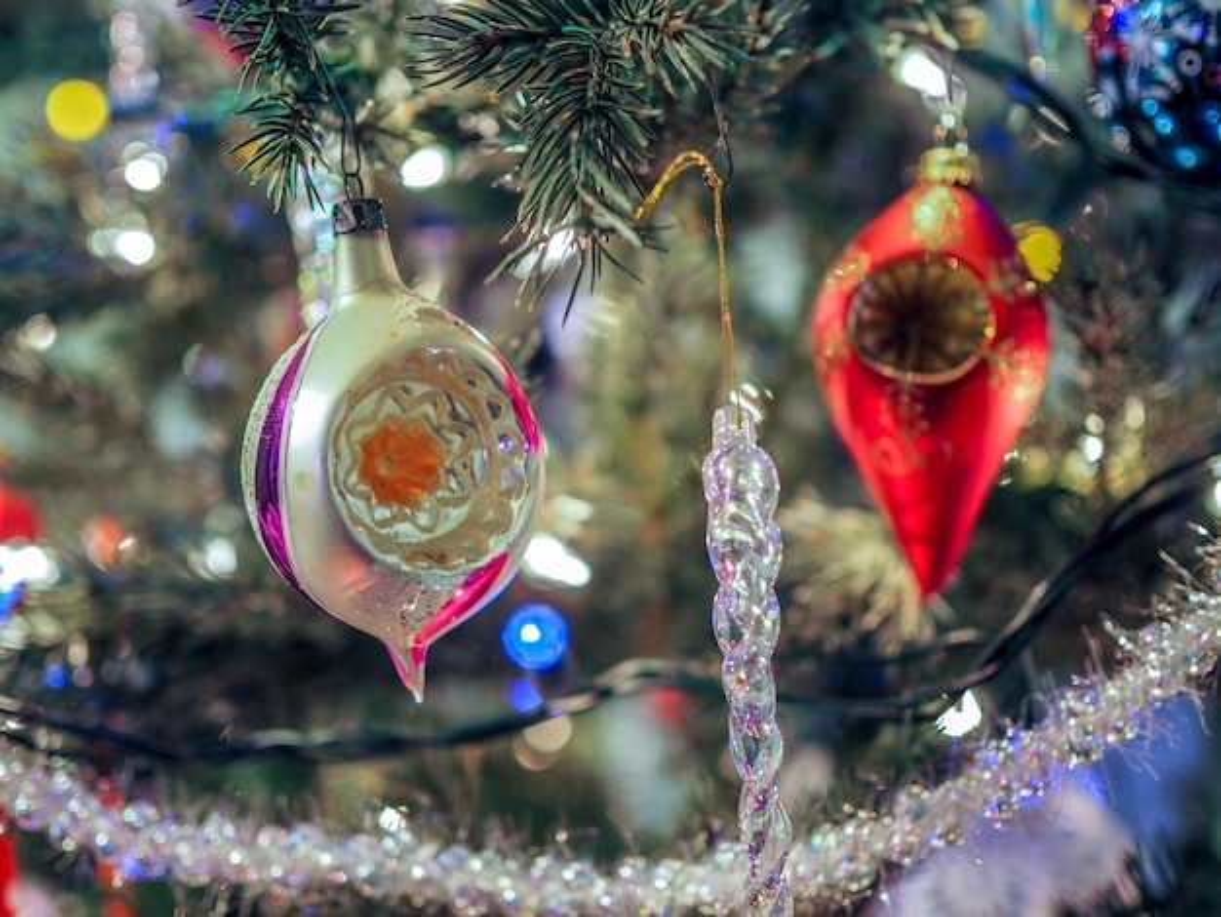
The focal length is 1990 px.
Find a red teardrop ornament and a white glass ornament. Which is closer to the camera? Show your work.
Red teardrop ornament: pixel (933, 361), depth ≈ 48.2 cm
White glass ornament: pixel (391, 457), depth ≈ 38.9 cm
Depths: 38.9 < 48.2
Answer: white glass ornament
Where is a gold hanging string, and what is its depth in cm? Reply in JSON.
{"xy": [720, 252], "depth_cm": 38.5}
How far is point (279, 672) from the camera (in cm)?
59.2
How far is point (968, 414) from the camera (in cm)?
48.2
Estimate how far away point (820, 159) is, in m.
0.641
